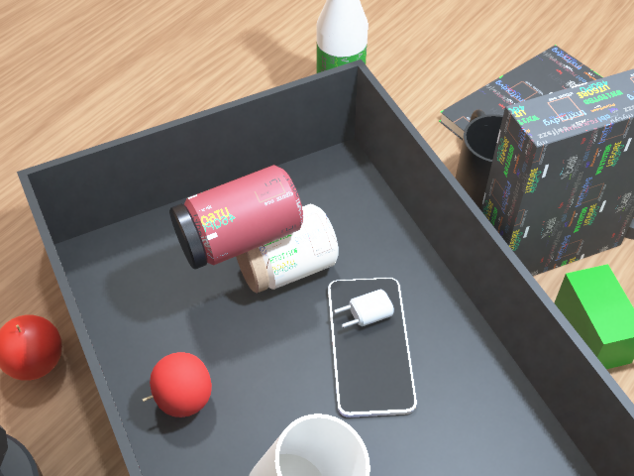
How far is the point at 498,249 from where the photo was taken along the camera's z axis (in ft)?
2.726

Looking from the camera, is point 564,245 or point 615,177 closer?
point 615,177

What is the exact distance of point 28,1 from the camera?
1.255 m

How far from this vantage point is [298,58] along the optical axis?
1179 mm

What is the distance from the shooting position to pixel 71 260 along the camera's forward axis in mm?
962

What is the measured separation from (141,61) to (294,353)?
1.657 ft

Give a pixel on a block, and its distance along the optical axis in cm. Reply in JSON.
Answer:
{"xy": [599, 313], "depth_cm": 85.6}

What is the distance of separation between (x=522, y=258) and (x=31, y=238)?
54.8 cm

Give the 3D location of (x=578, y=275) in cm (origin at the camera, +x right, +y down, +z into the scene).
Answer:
(26.7, 3.8, 88.5)

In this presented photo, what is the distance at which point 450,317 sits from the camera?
91.7 cm

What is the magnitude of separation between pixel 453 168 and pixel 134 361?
17.54 inches

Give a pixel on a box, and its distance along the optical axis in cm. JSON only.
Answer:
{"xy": [565, 174], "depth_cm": 82.0}

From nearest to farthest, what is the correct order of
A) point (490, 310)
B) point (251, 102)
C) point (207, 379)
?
point (207, 379)
point (490, 310)
point (251, 102)

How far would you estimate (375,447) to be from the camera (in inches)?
32.51

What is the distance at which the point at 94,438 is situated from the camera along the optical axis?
0.834 m

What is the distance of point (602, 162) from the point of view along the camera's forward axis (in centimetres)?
83.0

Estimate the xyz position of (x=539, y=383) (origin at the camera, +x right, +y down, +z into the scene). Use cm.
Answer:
(21.9, 14.3, 85.2)

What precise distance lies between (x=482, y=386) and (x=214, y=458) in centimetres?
27.5

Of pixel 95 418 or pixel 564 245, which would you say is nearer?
pixel 95 418
